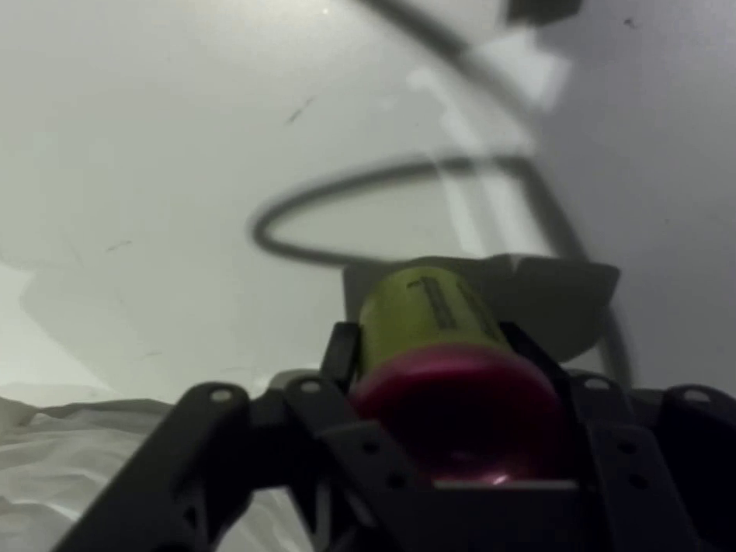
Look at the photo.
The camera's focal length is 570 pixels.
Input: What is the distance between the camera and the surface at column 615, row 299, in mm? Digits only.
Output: 170
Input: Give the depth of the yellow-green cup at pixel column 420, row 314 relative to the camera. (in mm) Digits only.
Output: 144
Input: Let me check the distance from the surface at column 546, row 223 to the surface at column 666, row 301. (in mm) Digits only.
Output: 41
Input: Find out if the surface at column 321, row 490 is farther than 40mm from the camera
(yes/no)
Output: Yes
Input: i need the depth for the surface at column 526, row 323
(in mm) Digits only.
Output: 179
